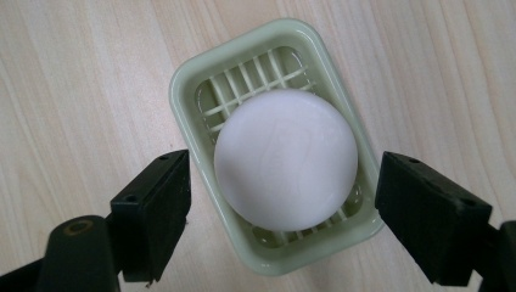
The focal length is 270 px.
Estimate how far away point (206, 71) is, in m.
0.139
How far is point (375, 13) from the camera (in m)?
0.163
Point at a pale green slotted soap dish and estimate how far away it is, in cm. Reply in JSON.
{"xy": [274, 57], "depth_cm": 15.3}
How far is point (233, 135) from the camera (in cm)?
11.6
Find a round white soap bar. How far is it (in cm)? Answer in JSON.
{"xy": [287, 157], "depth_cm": 11.4}
